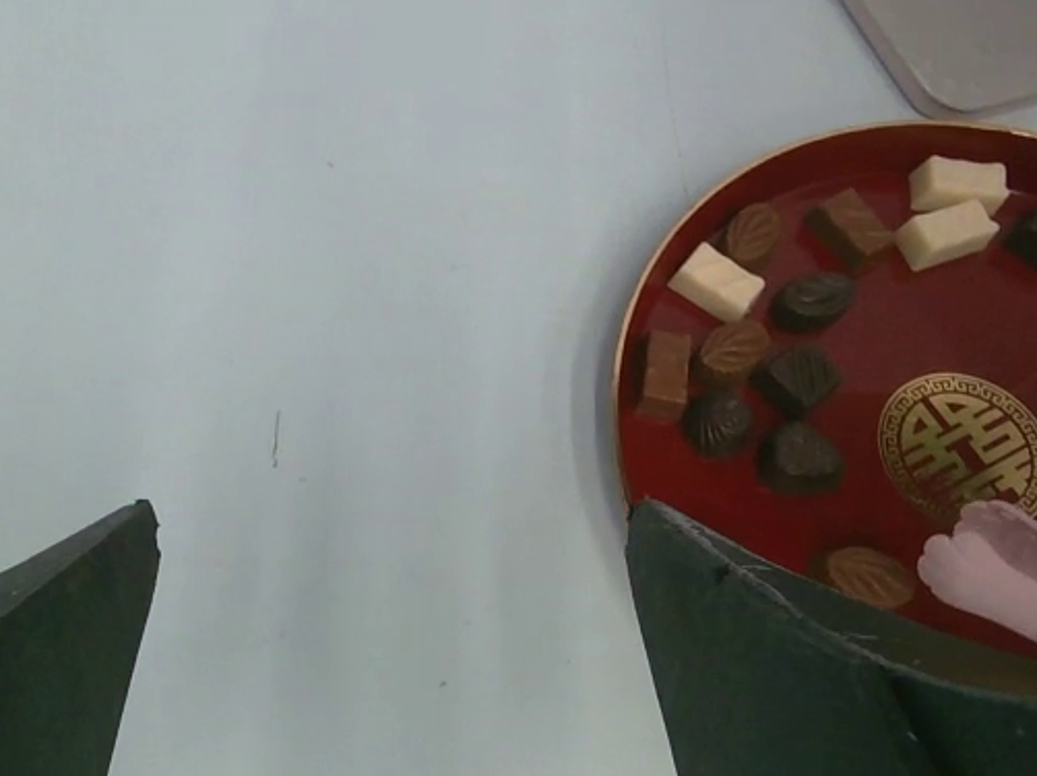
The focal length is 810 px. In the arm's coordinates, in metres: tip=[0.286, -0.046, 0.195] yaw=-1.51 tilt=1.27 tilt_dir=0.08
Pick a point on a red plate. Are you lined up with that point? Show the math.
Red plate: pixel (967, 318)
Going straight down, the gripper lands at: (418, 648)
Offset right in the image ≈ 0.246 m
Offset up in the image ≈ 0.138 m
Image right, in the arm's axes = (cos(yaw), sin(yaw)) = (cos(-1.51), sin(-1.51)) = (0.061, -0.998)
Image up, in the arm's axes = (-sin(yaw), cos(yaw)) = (0.998, 0.061)
Move = offset right · image right + offset up · image up = 0.246 · (0.061, -0.998) + 0.138 · (0.998, 0.061) = (0.153, -0.237) m
Target = tip + move = (0.286, -0.046) + (0.153, -0.237) = (0.439, -0.283) m
Length of the move = √(0.153² + (-0.237)²) = 0.282 m
Lined up (within 0.02 m)? 0.282 ≥ 0.02, so no
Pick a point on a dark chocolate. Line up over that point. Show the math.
Dark chocolate: pixel (798, 461)
Going straight down, the gripper lands at: (418, 648)
Offset right in the image ≈ 0.153 m
Offset up in the image ≈ 0.069 m
Image right, in the arm's axes = (cos(yaw), sin(yaw)) = (cos(-1.51), sin(-1.51)) = (0.061, -0.998)
Image up, in the arm's axes = (-sin(yaw), cos(yaw)) = (0.998, 0.061)
Move = offset right · image right + offset up · image up = 0.153 · (0.061, -0.998) + 0.069 · (0.998, 0.061) = (0.078, -0.148) m
Target = tip + move = (0.286, -0.046) + (0.078, -0.148) = (0.364, -0.194) m
Length of the move = √(0.078² + (-0.148)²) = 0.167 m
Lined up before moving (within 0.02 m)? 0.167 ≥ 0.02, so no
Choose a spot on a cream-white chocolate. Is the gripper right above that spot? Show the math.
Cream-white chocolate: pixel (711, 281)
Going straight down, the gripper lands at: (418, 648)
Offset right in the image ≈ 0.131 m
Offset up in the image ≈ 0.152 m
Image right, in the arm's axes = (cos(yaw), sin(yaw)) = (cos(-1.51), sin(-1.51)) = (0.061, -0.998)
Image up, in the arm's axes = (-sin(yaw), cos(yaw)) = (0.998, 0.061)
Move = offset right · image right + offset up · image up = 0.131 · (0.061, -0.998) + 0.152 · (0.998, 0.061) = (0.160, -0.121) m
Target = tip + move = (0.286, -0.046) + (0.160, -0.121) = (0.446, -0.167) m
Length of the move = √(0.160² + (-0.121)²) = 0.201 m
Lined up (within 0.02 m)? 0.201 ≥ 0.02, so no
